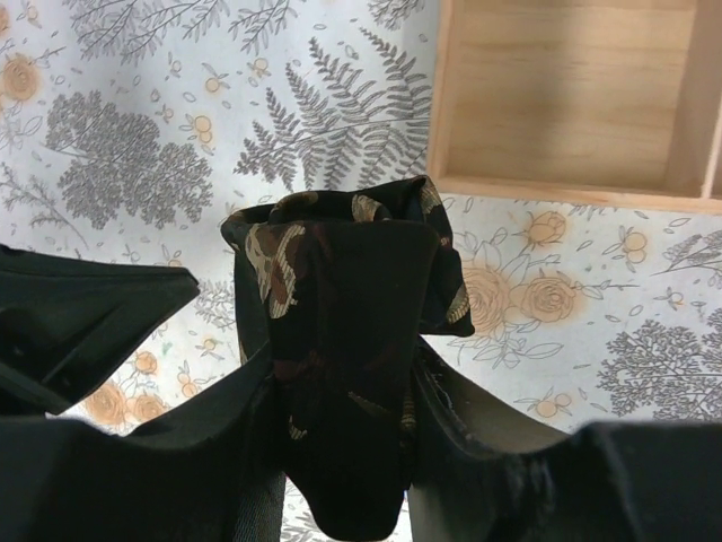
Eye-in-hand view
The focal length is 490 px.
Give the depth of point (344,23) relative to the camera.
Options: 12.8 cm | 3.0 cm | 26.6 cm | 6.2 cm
26.6 cm
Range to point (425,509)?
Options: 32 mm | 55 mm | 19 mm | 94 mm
94 mm
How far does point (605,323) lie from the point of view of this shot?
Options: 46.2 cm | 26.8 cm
26.8 cm
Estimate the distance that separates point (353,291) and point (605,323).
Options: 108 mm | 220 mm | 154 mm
220 mm
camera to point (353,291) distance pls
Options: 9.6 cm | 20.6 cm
9.6 cm
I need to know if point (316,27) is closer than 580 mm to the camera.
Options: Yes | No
Yes
